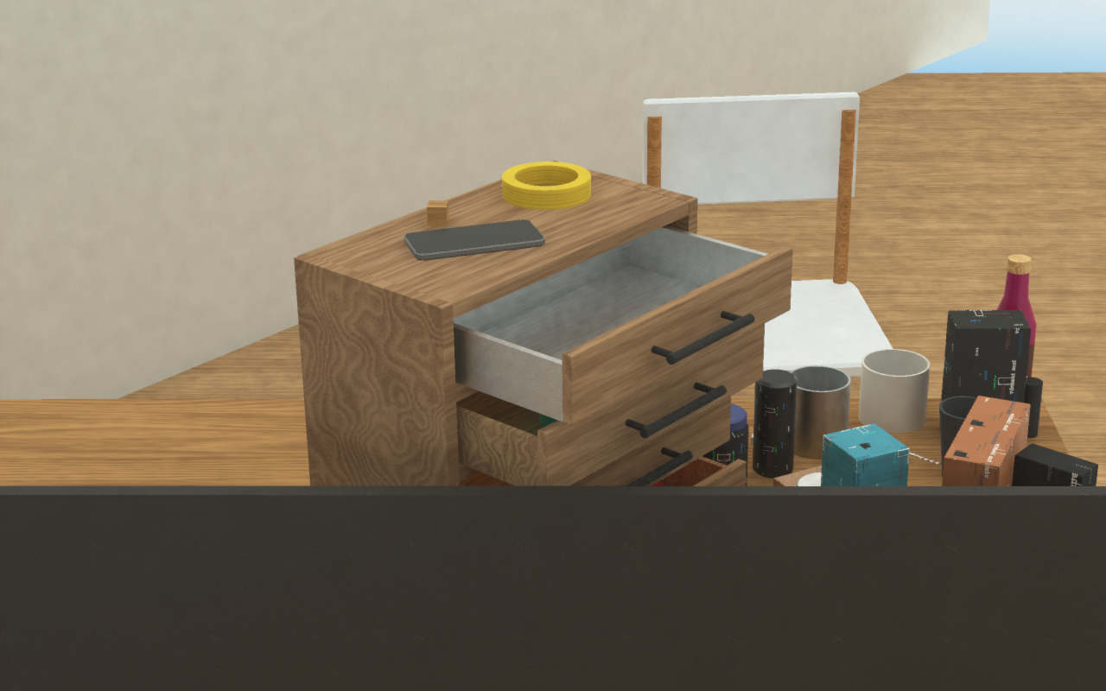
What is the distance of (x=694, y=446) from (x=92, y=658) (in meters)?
0.72

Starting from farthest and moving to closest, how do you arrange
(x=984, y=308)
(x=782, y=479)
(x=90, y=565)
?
(x=984, y=308) > (x=782, y=479) > (x=90, y=565)

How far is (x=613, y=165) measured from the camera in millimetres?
5710

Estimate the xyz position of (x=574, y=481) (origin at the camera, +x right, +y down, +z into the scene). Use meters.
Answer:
(0.022, 0.143, 2.007)

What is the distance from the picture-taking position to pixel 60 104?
13.568ft

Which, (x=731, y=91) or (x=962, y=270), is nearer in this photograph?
(x=962, y=270)

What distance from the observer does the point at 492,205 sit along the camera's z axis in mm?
2243

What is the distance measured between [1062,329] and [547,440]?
122.01 inches

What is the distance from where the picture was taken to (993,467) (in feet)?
6.67

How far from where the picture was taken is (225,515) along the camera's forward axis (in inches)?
77.46

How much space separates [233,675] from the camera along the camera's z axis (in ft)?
6.71

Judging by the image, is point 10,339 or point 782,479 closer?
point 782,479

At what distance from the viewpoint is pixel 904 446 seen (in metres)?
2.10

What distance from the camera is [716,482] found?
2263mm

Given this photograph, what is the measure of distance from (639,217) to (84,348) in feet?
8.06

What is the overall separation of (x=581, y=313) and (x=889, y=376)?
0.56m

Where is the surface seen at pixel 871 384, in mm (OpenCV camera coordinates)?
(428, 53, 2565)

